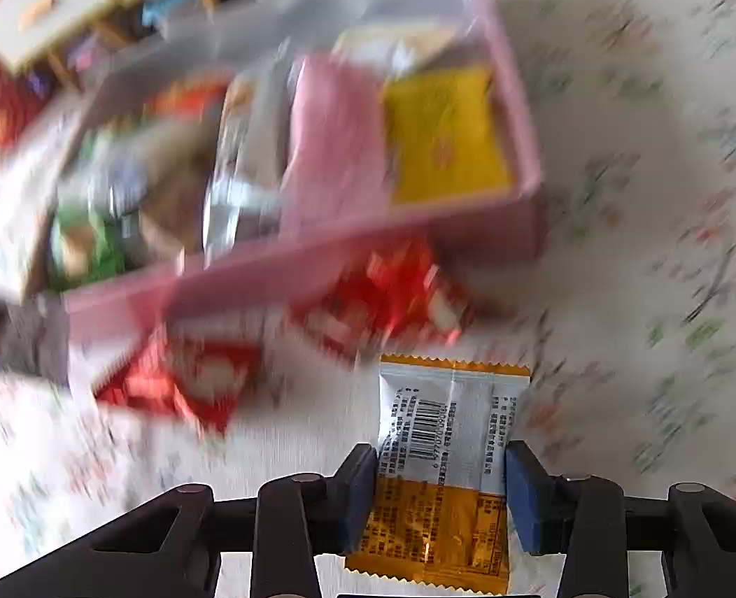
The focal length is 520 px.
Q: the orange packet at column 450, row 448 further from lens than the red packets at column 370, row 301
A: No.
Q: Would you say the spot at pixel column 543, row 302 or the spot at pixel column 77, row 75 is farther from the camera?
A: spot at pixel column 77, row 75
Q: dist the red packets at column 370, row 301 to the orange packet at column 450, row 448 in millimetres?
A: 67
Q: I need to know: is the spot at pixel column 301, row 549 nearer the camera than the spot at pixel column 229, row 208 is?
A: Yes.
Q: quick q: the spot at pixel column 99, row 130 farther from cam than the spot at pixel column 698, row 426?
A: Yes.
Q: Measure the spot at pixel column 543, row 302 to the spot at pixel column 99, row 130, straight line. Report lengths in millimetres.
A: 279
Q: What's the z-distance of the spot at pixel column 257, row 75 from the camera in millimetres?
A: 254
